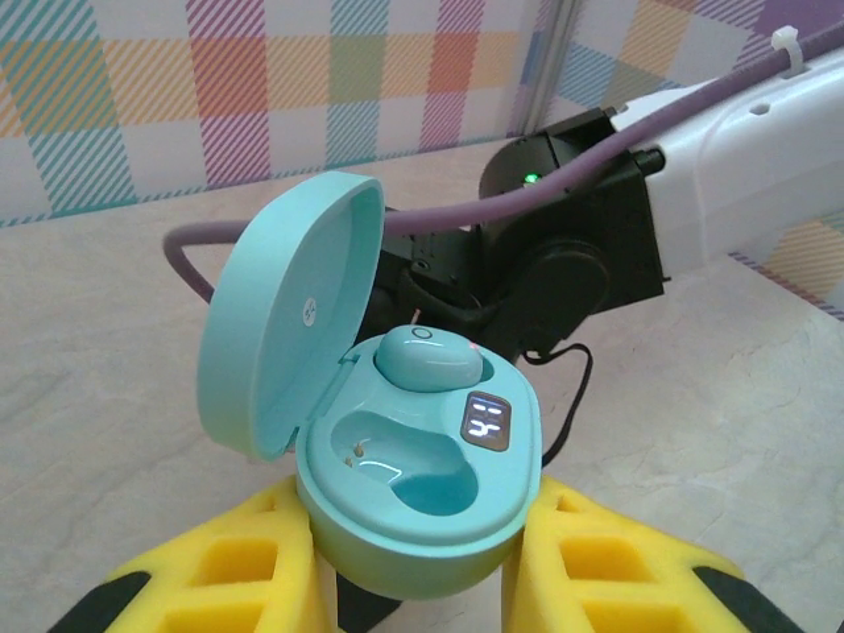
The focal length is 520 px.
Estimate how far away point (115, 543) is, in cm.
31.8
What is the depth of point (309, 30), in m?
0.635
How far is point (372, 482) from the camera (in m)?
0.074
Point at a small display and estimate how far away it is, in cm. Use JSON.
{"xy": [484, 429], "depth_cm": 8.9}
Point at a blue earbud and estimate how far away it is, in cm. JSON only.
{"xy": [420, 359], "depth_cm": 9.6}
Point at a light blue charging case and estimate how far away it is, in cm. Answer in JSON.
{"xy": [397, 482], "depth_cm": 8.0}
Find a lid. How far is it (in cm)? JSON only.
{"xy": [306, 323], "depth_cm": 9.1}
